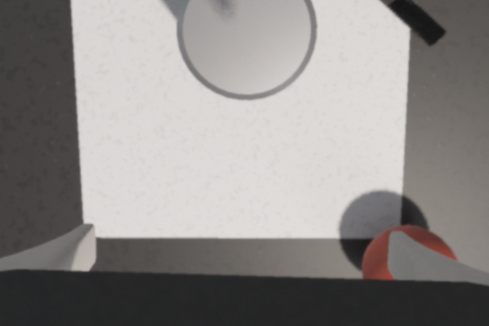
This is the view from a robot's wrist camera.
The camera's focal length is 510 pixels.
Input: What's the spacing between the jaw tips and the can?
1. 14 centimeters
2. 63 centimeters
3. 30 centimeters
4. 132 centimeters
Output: 1.
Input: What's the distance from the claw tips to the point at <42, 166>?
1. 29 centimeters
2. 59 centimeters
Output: 1.
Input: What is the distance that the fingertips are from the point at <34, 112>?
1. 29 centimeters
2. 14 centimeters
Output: 1.
